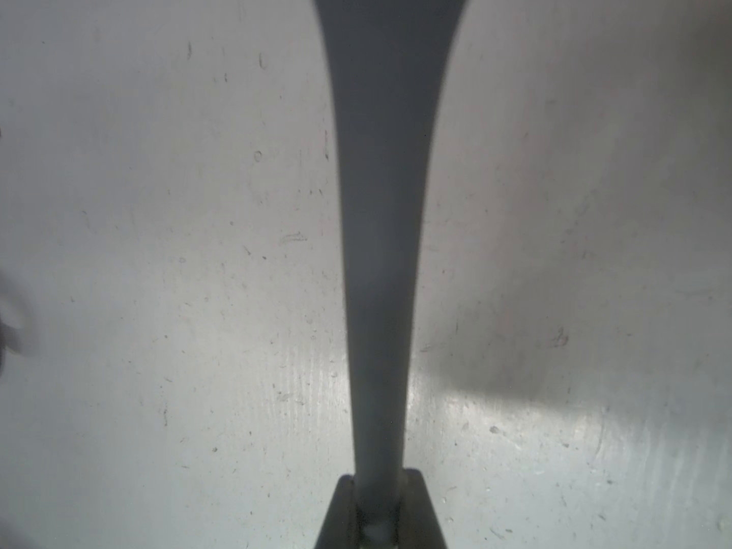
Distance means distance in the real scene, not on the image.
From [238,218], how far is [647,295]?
146mm

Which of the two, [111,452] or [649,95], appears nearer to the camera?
[649,95]

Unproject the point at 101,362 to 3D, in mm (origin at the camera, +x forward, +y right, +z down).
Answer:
(194, -157, 49)

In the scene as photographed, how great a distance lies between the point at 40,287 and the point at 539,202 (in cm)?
26.9

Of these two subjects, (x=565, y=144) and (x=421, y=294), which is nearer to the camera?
(x=565, y=144)

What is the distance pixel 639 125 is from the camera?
9.7 cm

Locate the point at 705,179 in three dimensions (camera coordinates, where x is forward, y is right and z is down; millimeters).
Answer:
(94, 89, -23)

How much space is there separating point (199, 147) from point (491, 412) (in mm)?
154

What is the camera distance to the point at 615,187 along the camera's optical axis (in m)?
0.100

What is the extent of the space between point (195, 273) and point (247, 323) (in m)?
0.035

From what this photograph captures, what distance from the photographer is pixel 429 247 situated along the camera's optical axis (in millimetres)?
120

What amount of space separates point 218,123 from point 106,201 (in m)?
0.082

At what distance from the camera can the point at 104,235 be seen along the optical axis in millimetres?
176

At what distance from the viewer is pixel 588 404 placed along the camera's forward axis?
11.1cm

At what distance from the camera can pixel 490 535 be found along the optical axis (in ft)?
0.419

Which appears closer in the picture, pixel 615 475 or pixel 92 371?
pixel 615 475

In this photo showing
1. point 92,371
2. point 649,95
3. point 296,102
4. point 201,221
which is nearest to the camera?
point 649,95

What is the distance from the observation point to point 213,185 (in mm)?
148

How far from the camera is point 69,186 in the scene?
7.04 inches

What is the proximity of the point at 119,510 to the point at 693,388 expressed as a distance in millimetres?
302

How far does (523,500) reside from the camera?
0.400 feet

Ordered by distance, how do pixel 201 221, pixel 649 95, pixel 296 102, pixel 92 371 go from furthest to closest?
pixel 92 371 > pixel 201 221 > pixel 296 102 > pixel 649 95

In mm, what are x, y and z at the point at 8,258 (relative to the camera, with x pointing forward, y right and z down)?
(203, -222, -9)
